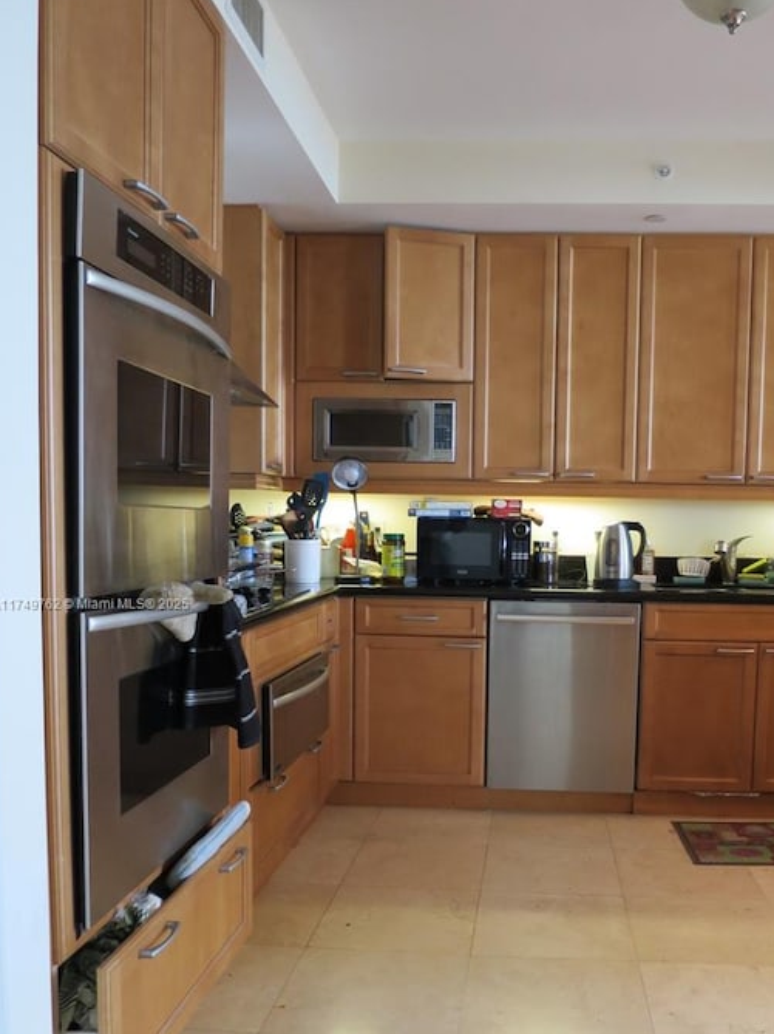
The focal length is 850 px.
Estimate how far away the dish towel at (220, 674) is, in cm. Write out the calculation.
Opposite edges: (216, 602), (243, 750)
Physical span ≈ 30.8 cm
Span in pixels = √((243 - 216)² + (750 - 602)²) = 150 px
Depth = focal length · physical span / span in pixels = 850 · 30.8 / 150 = 174.5 cm
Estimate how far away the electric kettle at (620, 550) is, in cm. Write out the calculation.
Opposite edges: (622, 520), (622, 588)
Physical span ≈ 29.4 cm
Span in pixels = 588 - 520 = 68 px
Depth = focal length · physical span / span in pixels = 850 · 29.4 / 68 = 367.5 cm
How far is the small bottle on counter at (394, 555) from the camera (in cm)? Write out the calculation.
Opposite edges: (392, 533), (393, 583)
Physical span ≈ 21.6 cm
Span in pixels = √((393 - 392)² + (583 - 533)²) = 50 px
Depth = focal length · physical span / span in pixels = 850 · 21.6 / 50 = 367.2 cm
